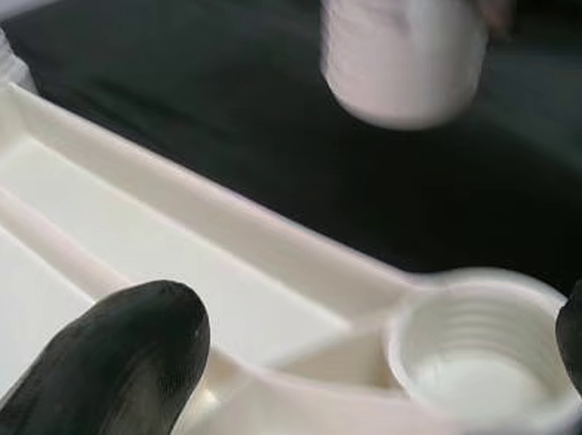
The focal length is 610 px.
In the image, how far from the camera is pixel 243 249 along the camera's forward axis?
26.6 centimetres

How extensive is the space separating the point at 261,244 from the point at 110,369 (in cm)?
19.0

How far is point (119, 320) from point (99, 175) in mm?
269

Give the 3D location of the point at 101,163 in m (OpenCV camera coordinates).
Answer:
(-0.100, -0.028, 0.332)

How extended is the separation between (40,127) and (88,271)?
12.8cm

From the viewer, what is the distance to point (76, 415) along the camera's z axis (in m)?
0.06

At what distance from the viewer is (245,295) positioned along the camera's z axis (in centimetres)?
24.9

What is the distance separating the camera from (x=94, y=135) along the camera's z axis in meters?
0.33

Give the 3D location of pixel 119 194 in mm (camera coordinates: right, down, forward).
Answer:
(-89, -11, 322)

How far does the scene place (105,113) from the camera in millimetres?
423

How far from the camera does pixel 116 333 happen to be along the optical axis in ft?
0.25

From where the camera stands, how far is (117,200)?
317 millimetres

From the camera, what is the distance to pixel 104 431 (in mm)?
65

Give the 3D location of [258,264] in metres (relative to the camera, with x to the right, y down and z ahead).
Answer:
(-0.014, 0.020, 0.259)

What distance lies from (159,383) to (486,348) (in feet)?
0.45

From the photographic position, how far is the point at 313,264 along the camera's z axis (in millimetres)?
241

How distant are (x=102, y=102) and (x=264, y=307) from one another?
0.26 m
